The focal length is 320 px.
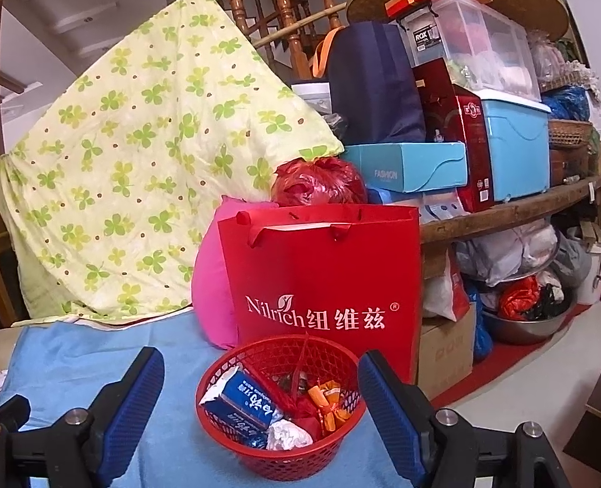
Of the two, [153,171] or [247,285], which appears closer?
[247,285]

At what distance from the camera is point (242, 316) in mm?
609

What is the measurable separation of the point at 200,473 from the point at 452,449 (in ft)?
1.554

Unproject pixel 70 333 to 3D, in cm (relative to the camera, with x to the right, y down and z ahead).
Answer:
(-73.0, 28.2, 81.5)

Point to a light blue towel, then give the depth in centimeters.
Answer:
(190, 487), 36.2 centimeters

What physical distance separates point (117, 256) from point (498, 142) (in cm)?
141.1

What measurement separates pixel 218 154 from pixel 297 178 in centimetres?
41.2

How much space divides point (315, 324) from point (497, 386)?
0.931 meters

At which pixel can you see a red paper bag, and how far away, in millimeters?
(327, 282), 477 millimeters

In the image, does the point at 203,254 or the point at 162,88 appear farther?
the point at 162,88

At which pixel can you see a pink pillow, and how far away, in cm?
(211, 293), 75.9 cm

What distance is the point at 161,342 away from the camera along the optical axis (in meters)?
0.818

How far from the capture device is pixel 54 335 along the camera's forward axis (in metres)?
0.786

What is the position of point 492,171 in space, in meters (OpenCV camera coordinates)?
(0.551, -0.210, 0.791)

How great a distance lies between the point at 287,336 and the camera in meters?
0.520

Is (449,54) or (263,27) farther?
(263,27)

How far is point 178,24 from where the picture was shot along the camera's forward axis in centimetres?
111.1

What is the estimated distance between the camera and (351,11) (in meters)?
1.075

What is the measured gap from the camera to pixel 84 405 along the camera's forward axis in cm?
54.4

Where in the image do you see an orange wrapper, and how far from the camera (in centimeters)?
(332, 406), 39.6 centimeters

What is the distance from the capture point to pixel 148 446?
0.438 metres

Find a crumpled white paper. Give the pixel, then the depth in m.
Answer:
(290, 435), 0.318 m
